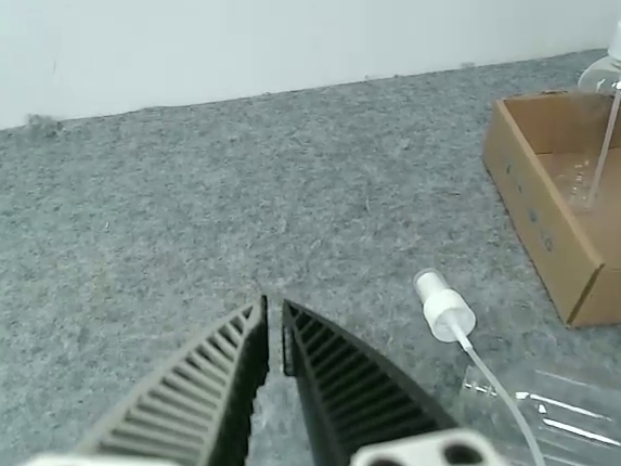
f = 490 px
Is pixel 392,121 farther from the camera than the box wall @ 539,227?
Yes

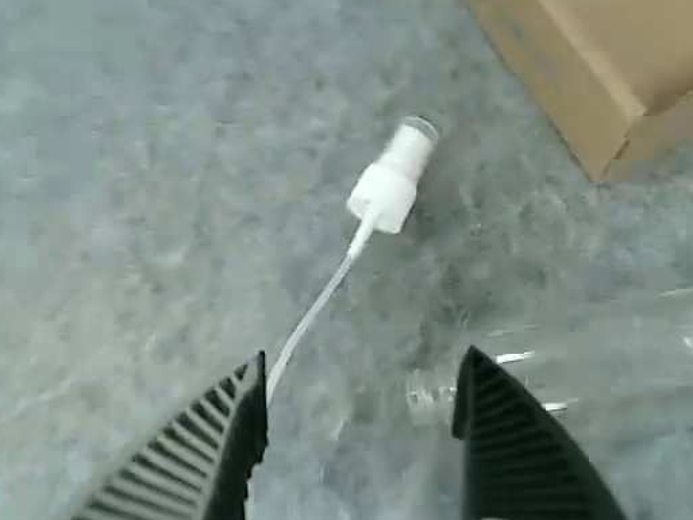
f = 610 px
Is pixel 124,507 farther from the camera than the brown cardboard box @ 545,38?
No

